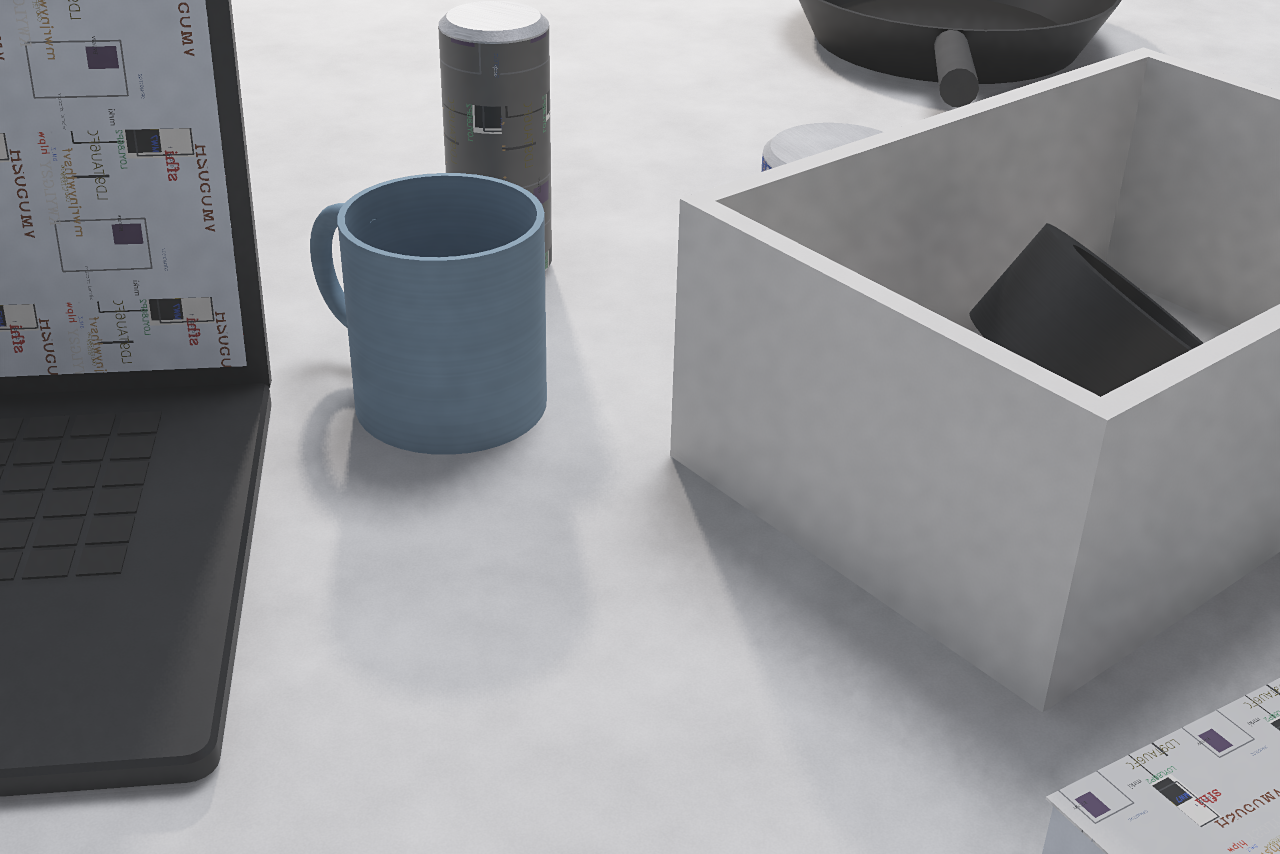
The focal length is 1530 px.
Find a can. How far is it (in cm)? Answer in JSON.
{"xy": [498, 97], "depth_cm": 72.6}
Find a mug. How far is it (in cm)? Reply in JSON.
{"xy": [440, 316], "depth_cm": 61.8}
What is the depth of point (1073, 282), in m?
0.59
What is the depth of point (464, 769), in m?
0.50
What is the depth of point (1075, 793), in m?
0.44
